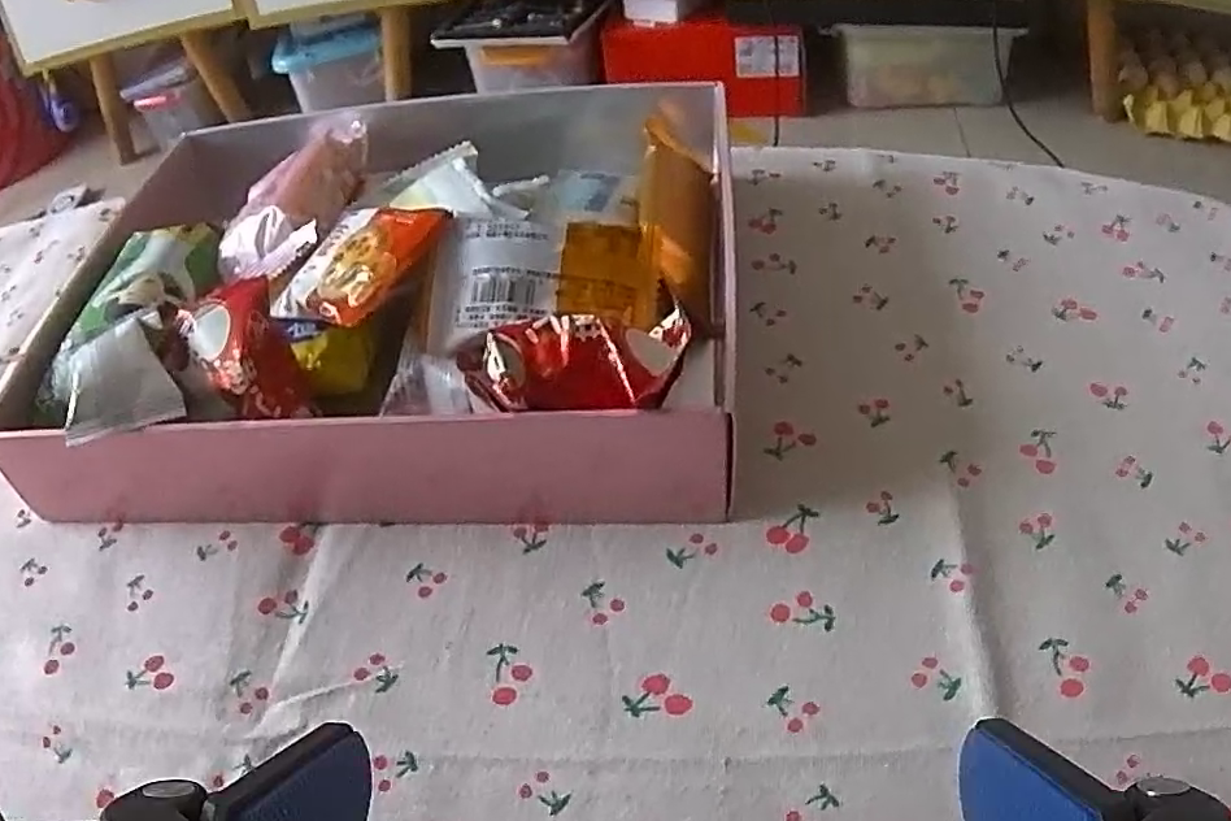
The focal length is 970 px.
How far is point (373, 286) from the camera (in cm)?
28.7
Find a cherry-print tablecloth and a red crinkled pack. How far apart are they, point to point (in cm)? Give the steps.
Cherry-print tablecloth: at (926, 591), depth ≈ 26.8 cm
Red crinkled pack: at (575, 361), depth ≈ 26.4 cm
Gap across the image ≈ 11.7 cm
Depth gap = 26.8 − 26.4 = 0.4 cm
Distance = √(gap across the image² + depth gap²) = √(11.7² + 0.4²) = 11.7 cm
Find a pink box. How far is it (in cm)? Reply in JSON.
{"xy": [355, 478], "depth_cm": 27.8}
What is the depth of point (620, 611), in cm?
27.1
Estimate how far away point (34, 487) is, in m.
0.287
